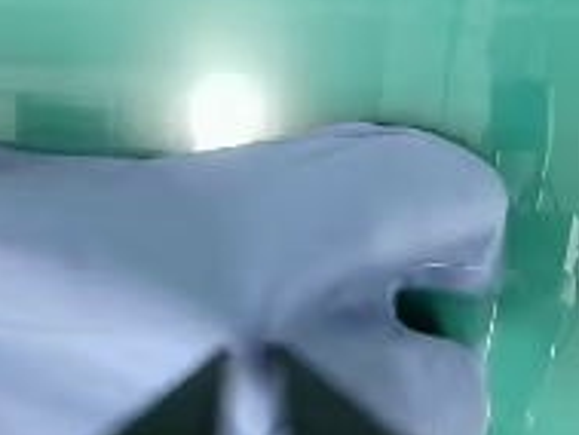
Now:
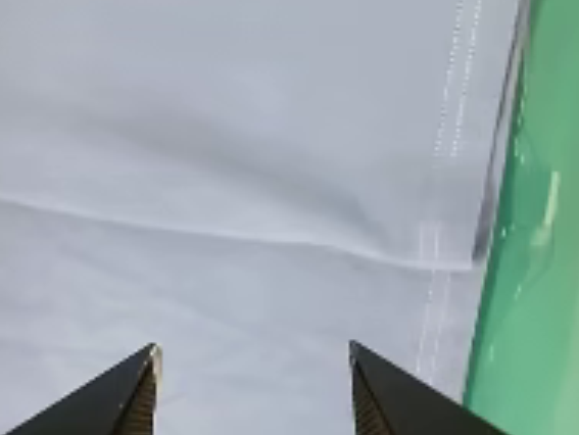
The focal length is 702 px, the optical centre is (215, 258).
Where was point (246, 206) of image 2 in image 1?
hidden
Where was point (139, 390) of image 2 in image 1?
on the gripper
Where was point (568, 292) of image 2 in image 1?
out of view
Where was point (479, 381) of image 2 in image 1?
out of view
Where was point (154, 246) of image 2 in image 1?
hidden
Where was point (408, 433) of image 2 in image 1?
on the gripper
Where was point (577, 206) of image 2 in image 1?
out of view
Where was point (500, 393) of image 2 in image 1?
out of view
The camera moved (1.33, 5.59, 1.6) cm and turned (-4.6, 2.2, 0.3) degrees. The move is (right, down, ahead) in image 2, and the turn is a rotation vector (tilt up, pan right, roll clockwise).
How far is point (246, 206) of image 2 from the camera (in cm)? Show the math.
Same point in image 1: hidden, so can't triangulate
Depth ≈ 33.1 cm
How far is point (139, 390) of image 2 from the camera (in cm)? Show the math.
Same point in image 1: it moves with the camera, so can't triangulate
Depth ≈ 14.4 cm
